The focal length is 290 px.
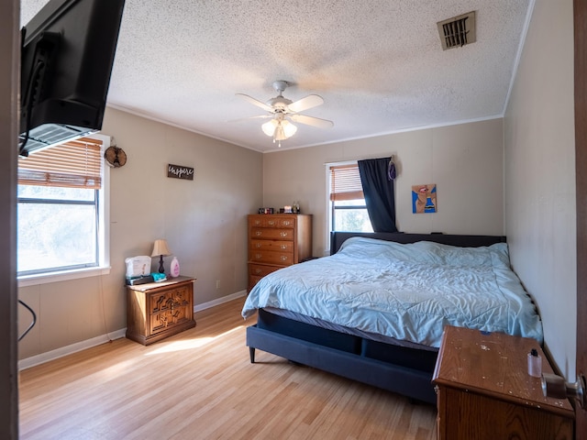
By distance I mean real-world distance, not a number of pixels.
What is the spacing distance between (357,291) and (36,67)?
2103 mm

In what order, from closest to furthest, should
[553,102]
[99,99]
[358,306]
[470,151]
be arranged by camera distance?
[99,99] < [553,102] < [358,306] < [470,151]

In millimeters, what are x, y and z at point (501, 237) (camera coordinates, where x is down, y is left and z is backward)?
(219, -2549, -3523)

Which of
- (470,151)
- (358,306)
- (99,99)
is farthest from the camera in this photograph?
(470,151)

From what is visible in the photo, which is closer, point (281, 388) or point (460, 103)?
point (281, 388)

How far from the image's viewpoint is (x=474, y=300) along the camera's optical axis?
192 cm

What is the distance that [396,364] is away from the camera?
204cm

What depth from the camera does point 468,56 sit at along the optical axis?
88.9 inches

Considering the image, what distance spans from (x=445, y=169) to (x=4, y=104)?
14.4ft

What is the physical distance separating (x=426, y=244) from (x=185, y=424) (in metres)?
3.23

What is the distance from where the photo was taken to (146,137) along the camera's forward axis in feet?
11.7

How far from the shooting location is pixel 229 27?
6.29 feet

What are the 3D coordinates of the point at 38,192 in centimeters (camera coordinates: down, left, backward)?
(-27, 243, -274)

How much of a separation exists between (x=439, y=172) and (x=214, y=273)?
3.62 meters

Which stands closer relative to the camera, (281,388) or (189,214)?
(281,388)

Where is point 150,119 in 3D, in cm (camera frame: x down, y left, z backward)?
(-126, 179, -361)

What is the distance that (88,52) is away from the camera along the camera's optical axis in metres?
0.73

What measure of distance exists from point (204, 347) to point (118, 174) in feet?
7.05

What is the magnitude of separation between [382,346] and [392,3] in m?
2.25

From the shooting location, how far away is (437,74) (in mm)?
2557

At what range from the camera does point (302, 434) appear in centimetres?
180

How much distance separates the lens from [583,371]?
0.59 m

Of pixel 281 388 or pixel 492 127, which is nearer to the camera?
pixel 281 388
